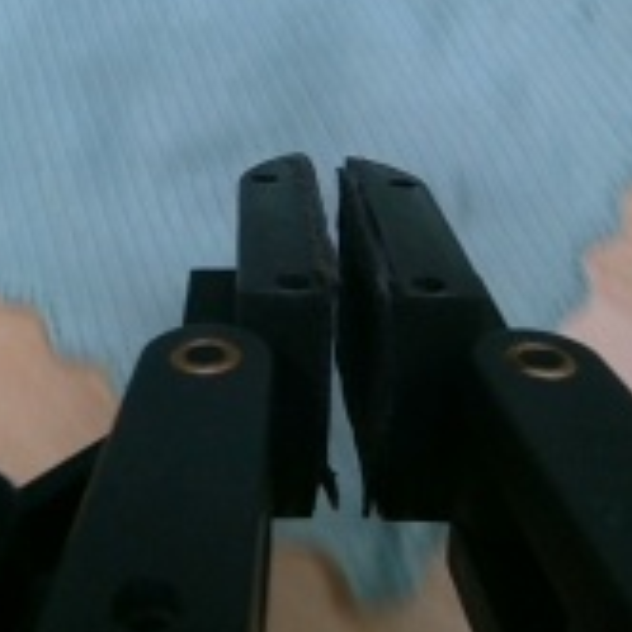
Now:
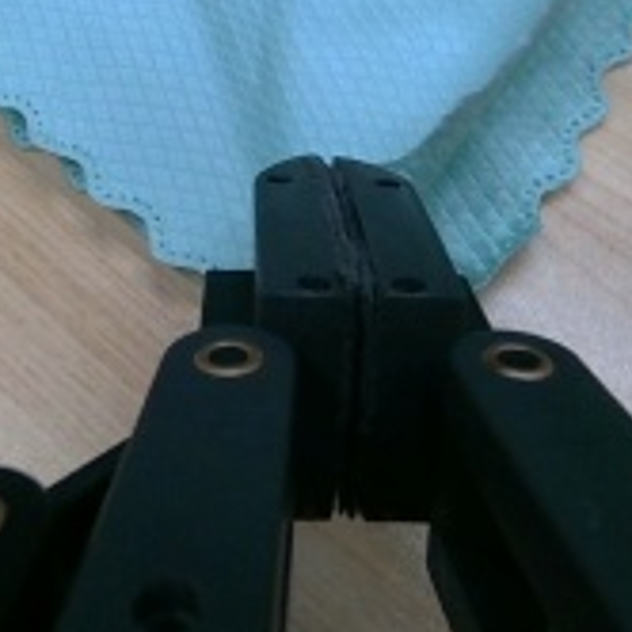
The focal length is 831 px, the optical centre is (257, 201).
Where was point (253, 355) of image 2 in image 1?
on the gripper
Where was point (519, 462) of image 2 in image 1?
on the gripper
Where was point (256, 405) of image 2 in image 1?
on the gripper
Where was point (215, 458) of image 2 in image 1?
on the gripper
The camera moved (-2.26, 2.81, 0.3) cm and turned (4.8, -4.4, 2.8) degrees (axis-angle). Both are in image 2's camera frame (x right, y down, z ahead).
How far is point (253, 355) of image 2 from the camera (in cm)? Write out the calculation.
In image 1: it moves with the camera, so can't triangulate
Depth by eye ≈ 7.1 cm
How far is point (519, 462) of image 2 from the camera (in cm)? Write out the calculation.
In image 1: it moves with the camera, so can't triangulate
Depth by eye ≈ 5.8 cm
